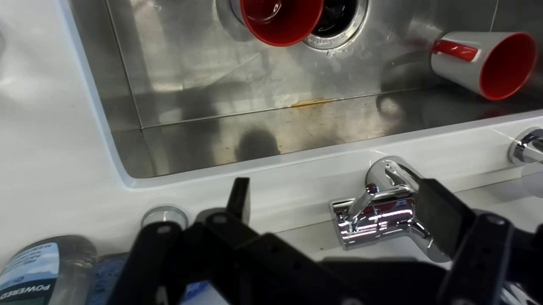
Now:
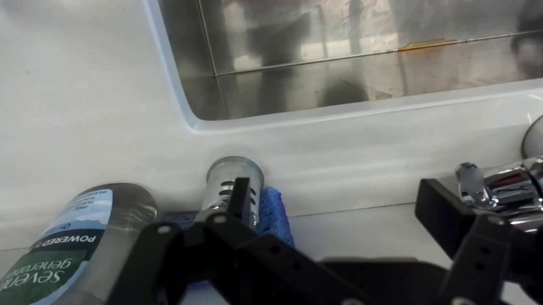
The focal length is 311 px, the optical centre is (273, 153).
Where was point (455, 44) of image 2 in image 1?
[331, 102]
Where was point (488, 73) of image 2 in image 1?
[345, 132]
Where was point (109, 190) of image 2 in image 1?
[54, 244]
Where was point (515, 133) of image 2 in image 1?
[361, 174]
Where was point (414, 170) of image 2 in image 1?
[297, 204]
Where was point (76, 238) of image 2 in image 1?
[32, 288]
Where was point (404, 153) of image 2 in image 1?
[291, 193]
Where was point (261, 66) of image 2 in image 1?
[182, 120]
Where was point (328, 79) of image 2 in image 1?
[237, 135]
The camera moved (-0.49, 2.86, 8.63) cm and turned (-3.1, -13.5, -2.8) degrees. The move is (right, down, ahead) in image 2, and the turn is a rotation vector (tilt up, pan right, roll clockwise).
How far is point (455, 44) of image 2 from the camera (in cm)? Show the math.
Same point in image 1: (331, 102)
Lens distortion: small
Corrected for the turn = (331, 102) rotated by (3.1, 13.5, 2.8) degrees = (416, 85)
Disparity in y = 85 - 44 = 41 px
Pixels from centre = 85 - 153 = -68 px
Depth = (focal length * move down - pixels from centre * move ahead) / disparity = (311 * 2.86 - (-68) * 8.63) / 41 = (889.46 - (-586.84)) / 41 = 1476.3 / 41 = 36.0 cm
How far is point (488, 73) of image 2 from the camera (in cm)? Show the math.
Same point in image 1: (345, 132)
Lens distortion: small
Corrected for the turn = (345, 132) rotated by (3.1, 13.5, 2.8) degrees = (430, 118)
Disparity in x = 430 - 488 = -58 px
Pixels from centre = 430 - 273 = 157 px
Depth = (focal length * move right - pixels from centre * move ahead) / disparity = (311 * (-0.49) - 157 * 8.63) / (-58) = (-152.39 - 1354.91) / (-58) = -1507.3 / (-58) = 26.0 cm
